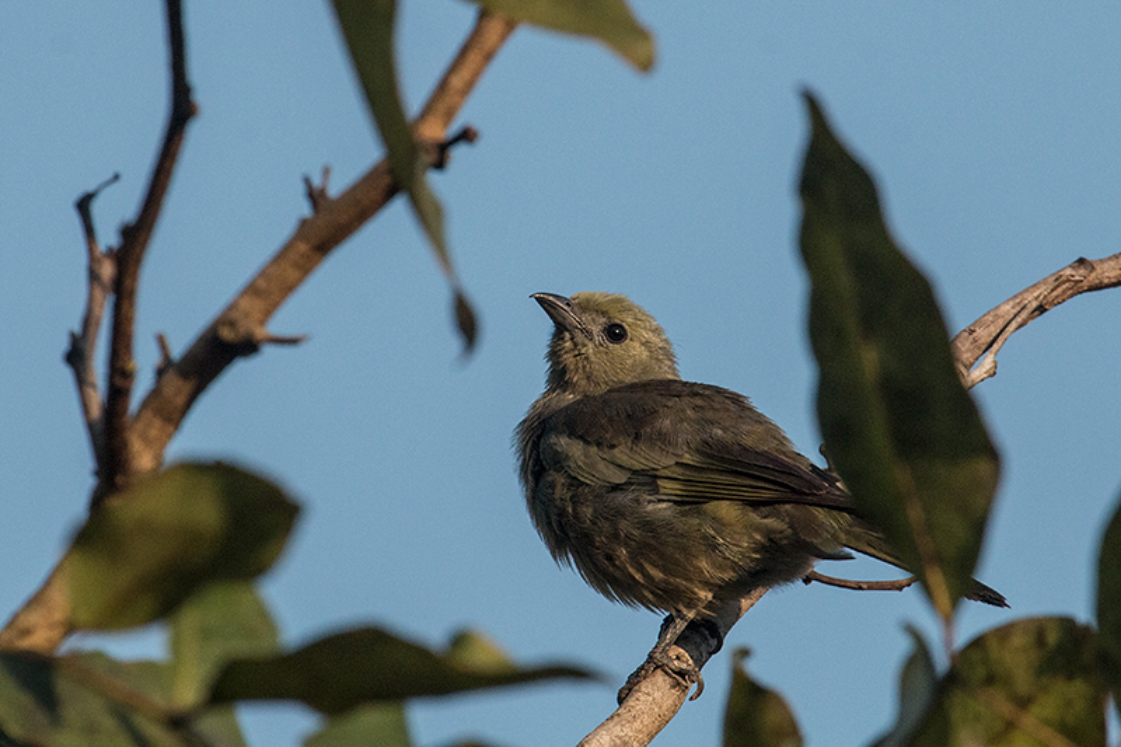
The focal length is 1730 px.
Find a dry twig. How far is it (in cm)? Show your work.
Pixel: (91, 320)
Opposite edges: (94, 463), (97, 185)
Size in pixels = sqrt((97 - 94)^2 + (463 - 185)^2) = 278 px
True size ≈ 9.2 cm
Depth = focal length * true size / size in pixels = 1730 * 9.2 / 278 = 57.3 cm
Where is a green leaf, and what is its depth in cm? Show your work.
Pixel: (889, 380)
Opposite edges: (809, 98), (952, 611)
Size in pixels = sqrt((952 - 809)^2 + (611 - 98)^2) = 533 px
True size ≈ 15.7 cm
Depth = focal length * true size / size in pixels = 1730 * 15.7 / 533 = 51.0 cm
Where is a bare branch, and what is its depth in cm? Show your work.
Pixel: (303, 255)
Opposite edges: (131, 453), (509, 20)
Size in pixels = sqrt((509 - 131)^2 + (453 - 20)^2) = 575 px
True size ≈ 18.0 cm
Depth = focal length * true size / size in pixels = 1730 * 18.0 / 575 = 54.2 cm
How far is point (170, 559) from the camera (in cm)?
49.8
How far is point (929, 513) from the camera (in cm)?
51.3
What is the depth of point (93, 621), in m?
0.500
